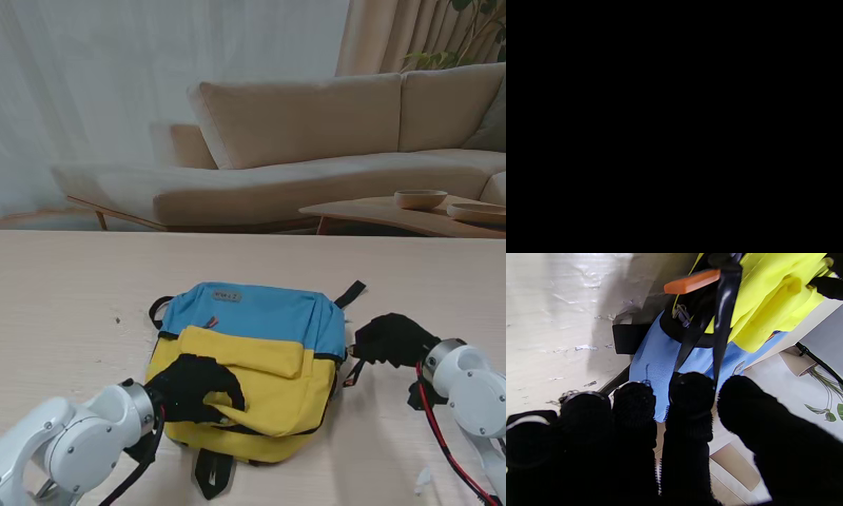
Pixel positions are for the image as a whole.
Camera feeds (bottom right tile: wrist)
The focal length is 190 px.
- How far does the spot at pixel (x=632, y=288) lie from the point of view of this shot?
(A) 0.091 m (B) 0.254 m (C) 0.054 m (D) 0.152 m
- D
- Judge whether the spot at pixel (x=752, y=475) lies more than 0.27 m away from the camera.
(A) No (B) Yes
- B
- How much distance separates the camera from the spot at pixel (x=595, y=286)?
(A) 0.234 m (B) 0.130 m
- B
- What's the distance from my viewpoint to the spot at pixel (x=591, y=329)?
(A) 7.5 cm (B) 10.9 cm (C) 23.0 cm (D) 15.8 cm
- D
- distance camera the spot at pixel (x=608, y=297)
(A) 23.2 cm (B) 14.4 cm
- B
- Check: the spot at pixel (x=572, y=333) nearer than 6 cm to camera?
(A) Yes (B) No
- B
